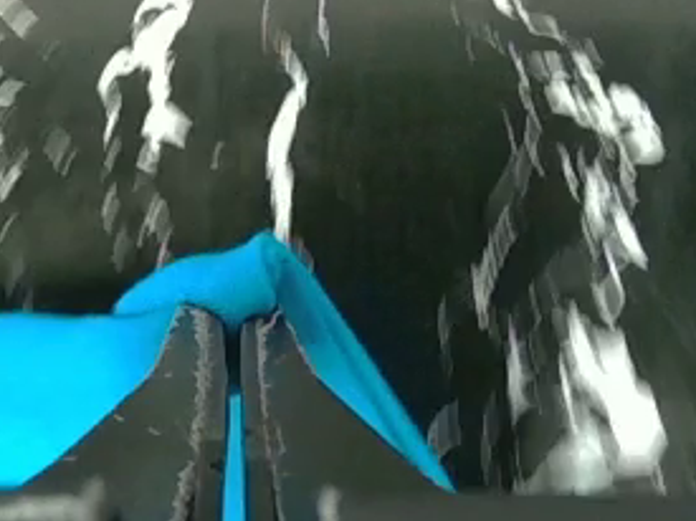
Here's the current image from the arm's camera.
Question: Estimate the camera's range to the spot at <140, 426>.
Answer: It's roughly 9.5 centimetres from the lens.

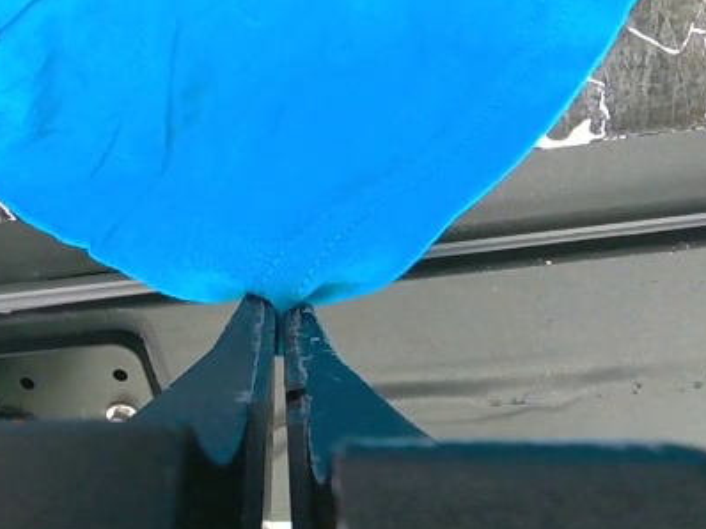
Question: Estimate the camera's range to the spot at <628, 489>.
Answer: It's roughly 3.5 centimetres from the lens.

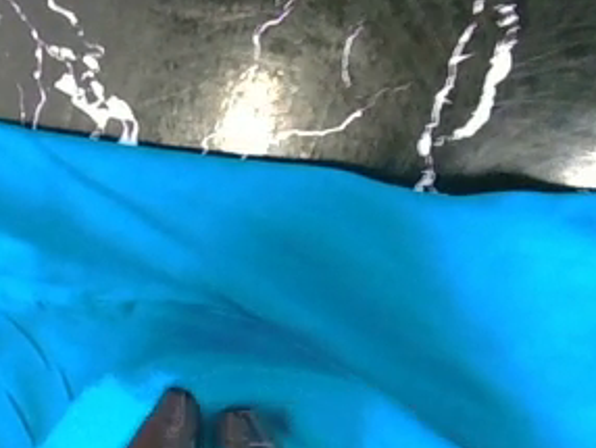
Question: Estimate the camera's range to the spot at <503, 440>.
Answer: It's roughly 23.9 centimetres from the lens.

